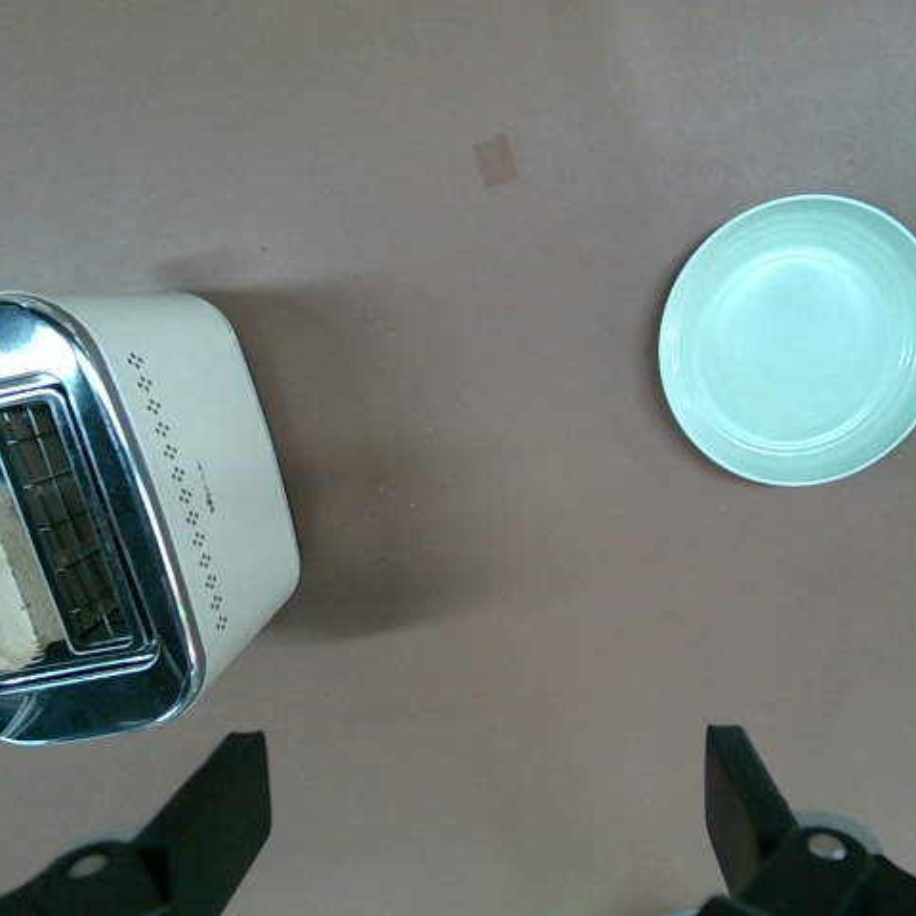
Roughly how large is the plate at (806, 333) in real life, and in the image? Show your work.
Real size ~ 19.9 cm
Edge pixels: (697, 446), (909, 234)
Apparent size = sqrt((909 - 697)**2 + (446 - 234)**2) = 300 px
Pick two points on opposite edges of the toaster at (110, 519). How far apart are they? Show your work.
Real size ~ 24.9 cm
Edge pixels: (110, 296), (110, 733)
Apparent size = 733 - 296 = 437 px
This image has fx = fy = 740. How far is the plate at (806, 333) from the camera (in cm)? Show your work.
Depth = focal length * real size / apparent size = 740 * 19.9 / 300 = 49.1 cm
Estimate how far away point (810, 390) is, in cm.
53.0
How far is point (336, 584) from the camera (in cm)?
58.8
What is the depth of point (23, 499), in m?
0.394
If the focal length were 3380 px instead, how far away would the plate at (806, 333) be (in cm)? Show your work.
Depth = focal length * real size / apparent size = 3380 * 19.9 / 300 = 224.2 cm
